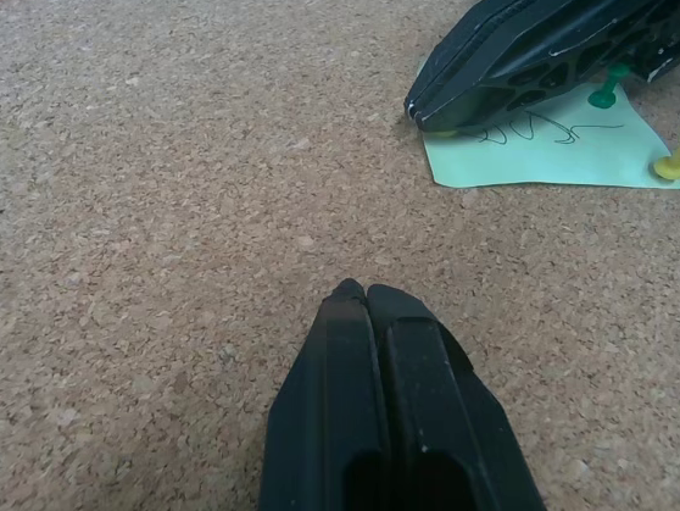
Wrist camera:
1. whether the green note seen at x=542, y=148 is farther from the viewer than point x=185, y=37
Nope.
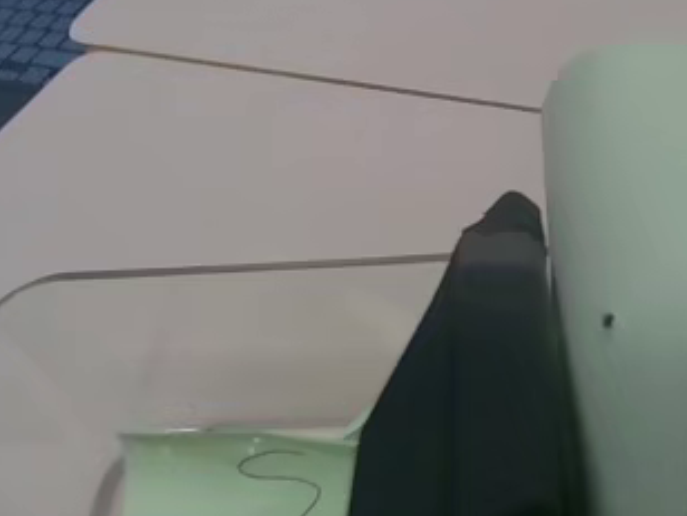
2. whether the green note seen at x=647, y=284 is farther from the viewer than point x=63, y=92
Nope.
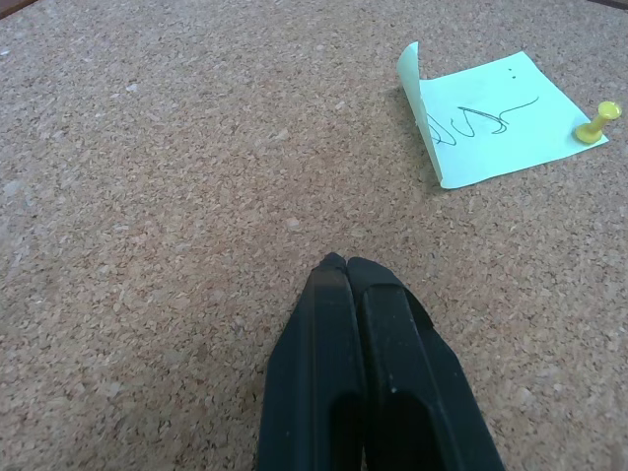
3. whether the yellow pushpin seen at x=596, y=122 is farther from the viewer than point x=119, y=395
Yep.
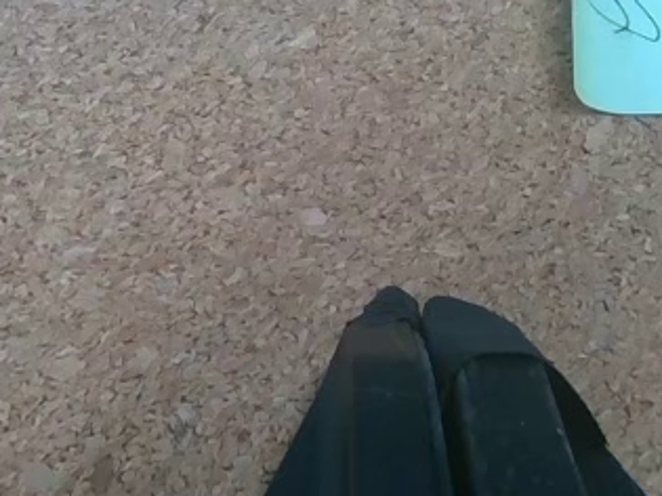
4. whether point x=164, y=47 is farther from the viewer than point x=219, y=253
Yep.
